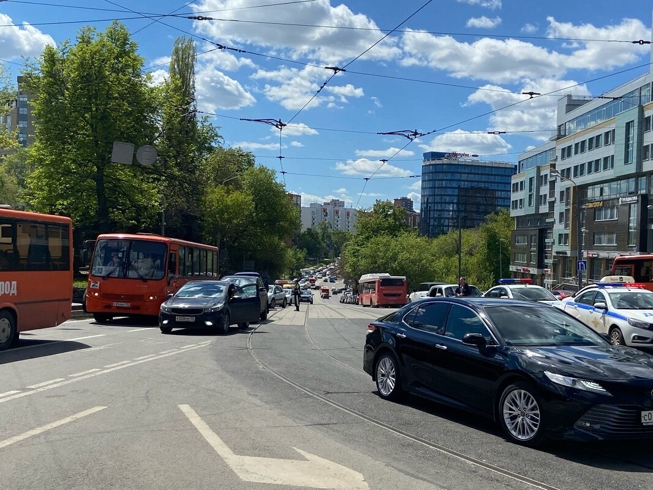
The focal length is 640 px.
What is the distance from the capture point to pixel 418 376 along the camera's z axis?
26.7ft

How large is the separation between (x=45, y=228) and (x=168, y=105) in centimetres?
2913

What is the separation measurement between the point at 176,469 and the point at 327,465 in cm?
129

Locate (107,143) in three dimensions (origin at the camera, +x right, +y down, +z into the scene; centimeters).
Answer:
(-1250, -582, 3641)

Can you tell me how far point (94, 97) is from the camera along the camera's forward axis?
3606cm

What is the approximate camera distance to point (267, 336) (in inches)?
721

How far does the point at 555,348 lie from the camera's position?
6871 millimetres

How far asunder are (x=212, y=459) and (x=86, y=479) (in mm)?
1078

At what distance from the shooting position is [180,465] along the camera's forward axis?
5.48 metres

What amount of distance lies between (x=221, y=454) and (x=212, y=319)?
12.0m

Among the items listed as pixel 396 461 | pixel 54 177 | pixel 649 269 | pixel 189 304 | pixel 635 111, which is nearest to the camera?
pixel 396 461

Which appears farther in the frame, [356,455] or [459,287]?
[459,287]

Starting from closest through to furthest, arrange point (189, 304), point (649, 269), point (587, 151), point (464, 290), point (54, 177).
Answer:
point (189, 304) < point (464, 290) < point (649, 269) < point (54, 177) < point (587, 151)

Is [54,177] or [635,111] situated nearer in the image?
[54,177]

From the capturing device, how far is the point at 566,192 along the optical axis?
7250 centimetres

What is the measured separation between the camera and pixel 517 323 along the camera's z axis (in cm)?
746

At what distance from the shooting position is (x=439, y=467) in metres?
5.65

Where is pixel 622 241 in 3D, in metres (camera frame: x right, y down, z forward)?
(26.98, -0.36, 58.09)

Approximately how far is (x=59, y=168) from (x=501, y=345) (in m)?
34.4

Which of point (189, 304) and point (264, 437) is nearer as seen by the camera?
point (264, 437)

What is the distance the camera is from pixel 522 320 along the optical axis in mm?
7559

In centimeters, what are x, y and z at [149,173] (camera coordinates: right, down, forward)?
(-1136, -463, 4100)

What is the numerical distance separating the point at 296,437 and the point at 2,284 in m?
8.64
